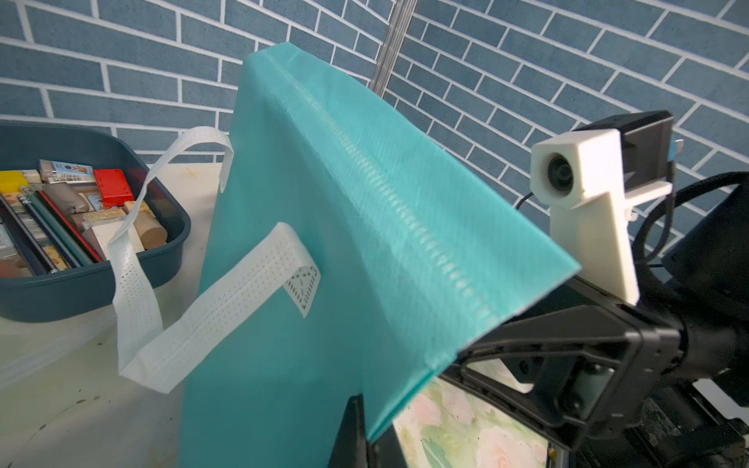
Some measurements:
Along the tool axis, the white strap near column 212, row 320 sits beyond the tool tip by 3.6 cm.
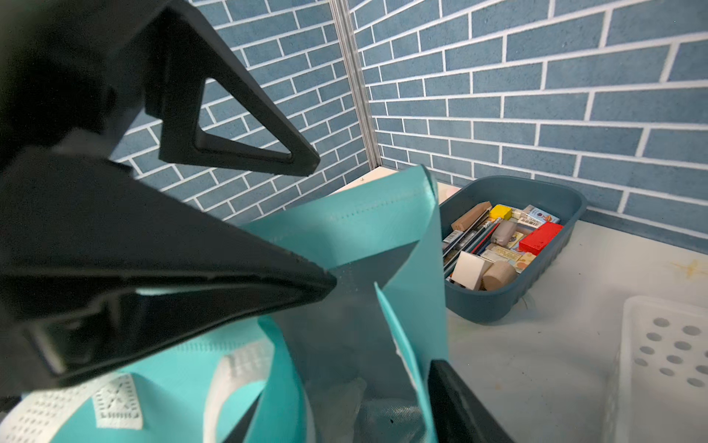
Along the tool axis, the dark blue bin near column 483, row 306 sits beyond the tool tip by 15.2 cm.
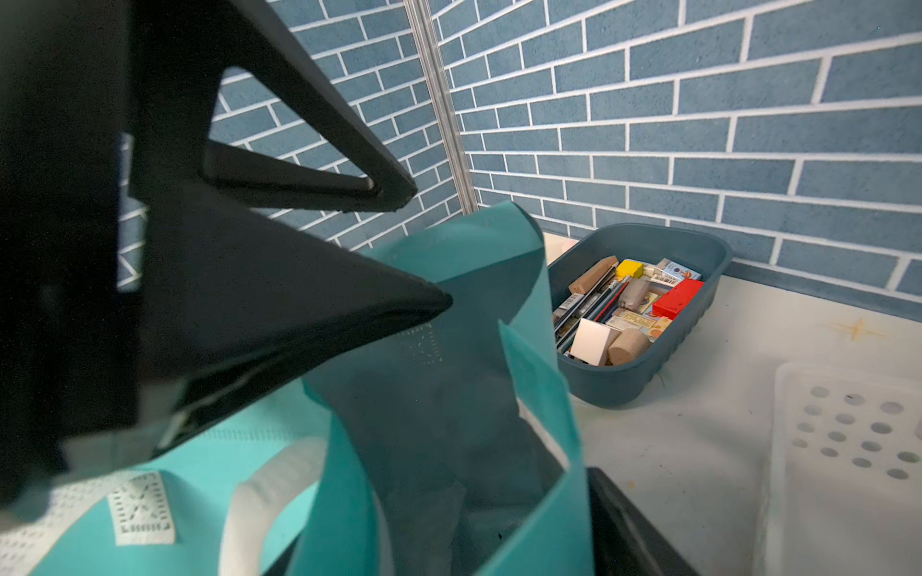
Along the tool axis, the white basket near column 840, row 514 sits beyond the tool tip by 7.2 cm.
